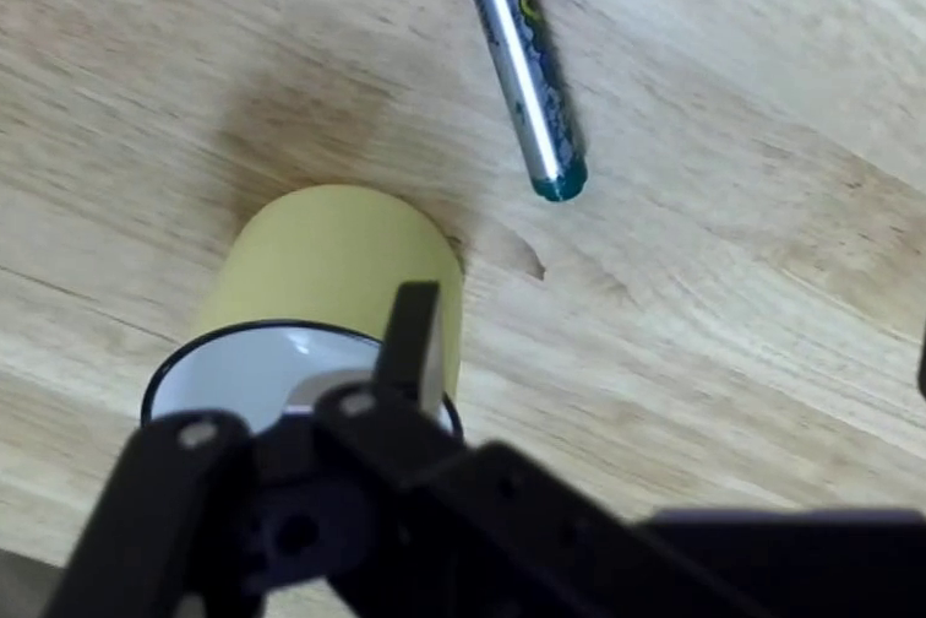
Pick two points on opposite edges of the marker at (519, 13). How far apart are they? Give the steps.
True span ~ 1.9 cm
Endpoints: (481, 25), (540, 7)
Apparent span = sqrt((540 - 481)**2 + (25 - 7)**2) = 62 px
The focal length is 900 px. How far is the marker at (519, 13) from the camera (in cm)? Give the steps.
Depth = focal length * true span / apparent span = 900 * 1.9 / 62 = 27.6 cm
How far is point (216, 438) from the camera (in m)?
0.11
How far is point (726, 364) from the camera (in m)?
0.37
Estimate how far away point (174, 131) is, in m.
0.31
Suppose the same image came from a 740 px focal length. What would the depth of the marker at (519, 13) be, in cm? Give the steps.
Depth = focal length * true span / apparent span = 740 * 1.9 / 62 = 22.7 cm
